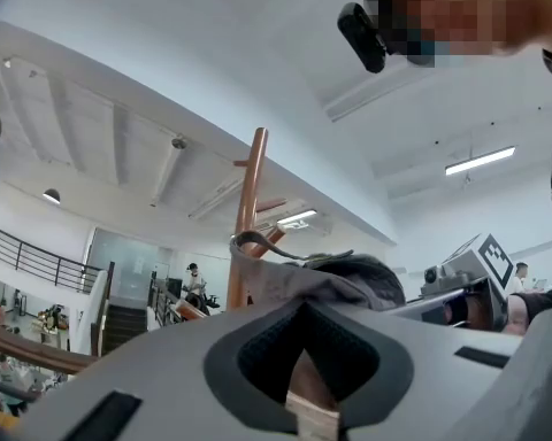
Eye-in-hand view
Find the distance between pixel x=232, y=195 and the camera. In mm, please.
Around 4455 millimetres.
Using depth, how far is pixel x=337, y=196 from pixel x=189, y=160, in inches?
I'd say 126.2 inches.
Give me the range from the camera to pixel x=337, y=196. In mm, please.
1648 millimetres.
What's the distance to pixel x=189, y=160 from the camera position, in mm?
3442 millimetres or so.
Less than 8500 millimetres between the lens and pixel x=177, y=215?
yes
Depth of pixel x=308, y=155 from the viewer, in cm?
I'd estimate 148.7 centimetres.
